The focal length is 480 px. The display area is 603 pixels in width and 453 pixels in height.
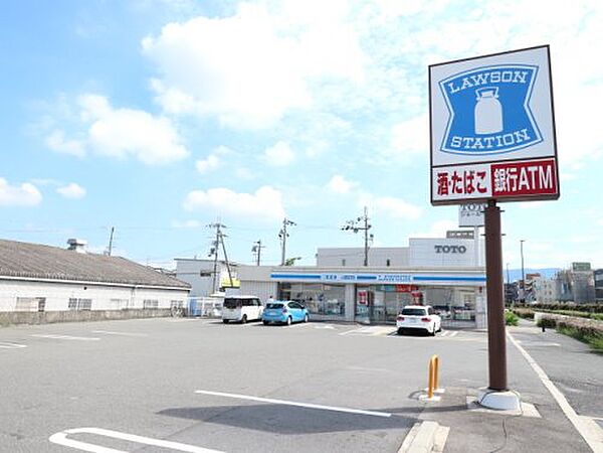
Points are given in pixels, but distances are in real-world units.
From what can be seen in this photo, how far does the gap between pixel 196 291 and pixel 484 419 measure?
223ft

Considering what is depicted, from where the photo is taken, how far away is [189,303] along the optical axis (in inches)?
1495

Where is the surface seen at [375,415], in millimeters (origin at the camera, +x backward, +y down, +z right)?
(-6703, 2646, 1037)

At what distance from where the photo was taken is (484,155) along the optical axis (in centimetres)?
820

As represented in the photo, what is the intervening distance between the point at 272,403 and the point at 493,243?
437 centimetres

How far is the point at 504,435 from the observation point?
5.86 metres

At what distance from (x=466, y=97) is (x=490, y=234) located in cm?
253

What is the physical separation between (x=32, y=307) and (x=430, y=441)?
26047mm

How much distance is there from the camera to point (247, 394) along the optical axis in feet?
25.8

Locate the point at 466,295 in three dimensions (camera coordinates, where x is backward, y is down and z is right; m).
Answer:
(-31.25, 4.51, 10.82)

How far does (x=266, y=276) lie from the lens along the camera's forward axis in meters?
35.5

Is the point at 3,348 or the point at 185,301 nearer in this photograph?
the point at 3,348

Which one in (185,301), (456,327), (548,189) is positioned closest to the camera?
(548,189)

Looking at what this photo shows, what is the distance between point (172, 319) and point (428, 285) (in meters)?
17.4

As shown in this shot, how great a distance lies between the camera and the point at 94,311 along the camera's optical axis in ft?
94.6

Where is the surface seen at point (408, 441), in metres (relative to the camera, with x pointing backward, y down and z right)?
(-5.41, 2.43, 1.21)

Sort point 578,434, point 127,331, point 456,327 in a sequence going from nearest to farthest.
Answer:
point 578,434
point 127,331
point 456,327

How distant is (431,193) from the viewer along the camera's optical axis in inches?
334

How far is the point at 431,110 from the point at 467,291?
81.4 feet

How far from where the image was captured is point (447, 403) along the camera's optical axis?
7.61 meters

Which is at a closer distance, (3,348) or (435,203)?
(435,203)

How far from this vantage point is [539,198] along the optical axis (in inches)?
310

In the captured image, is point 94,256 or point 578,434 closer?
point 578,434
